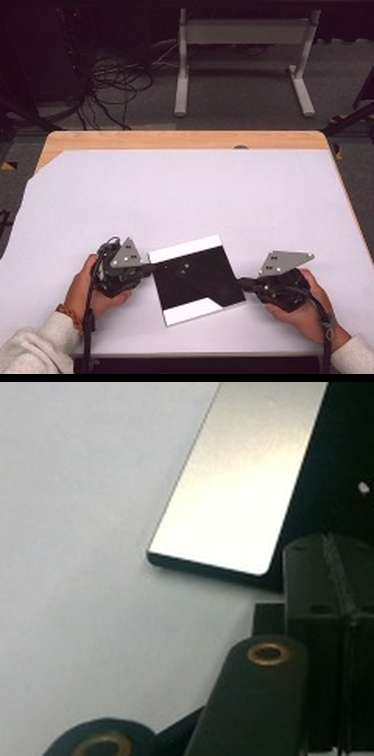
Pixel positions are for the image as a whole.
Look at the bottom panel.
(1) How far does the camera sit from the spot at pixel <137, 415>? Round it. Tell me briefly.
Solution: Somewhere near 15cm.
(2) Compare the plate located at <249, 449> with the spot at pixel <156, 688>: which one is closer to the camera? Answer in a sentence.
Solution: The spot at pixel <156, 688> is in front.
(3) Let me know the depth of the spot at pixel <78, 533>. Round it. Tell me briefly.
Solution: Depth: 13cm.
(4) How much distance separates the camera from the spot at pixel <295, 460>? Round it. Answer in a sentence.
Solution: That's 13cm.
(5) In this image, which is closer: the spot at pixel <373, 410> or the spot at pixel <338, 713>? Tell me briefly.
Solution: Should be the spot at pixel <338, 713>.
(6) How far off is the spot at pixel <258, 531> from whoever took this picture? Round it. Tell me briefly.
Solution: Estimated at 12cm.
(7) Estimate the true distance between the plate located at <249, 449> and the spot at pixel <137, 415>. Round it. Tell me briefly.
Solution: 3cm or so.
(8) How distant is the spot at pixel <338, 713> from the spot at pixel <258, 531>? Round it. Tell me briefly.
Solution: 5cm or so.
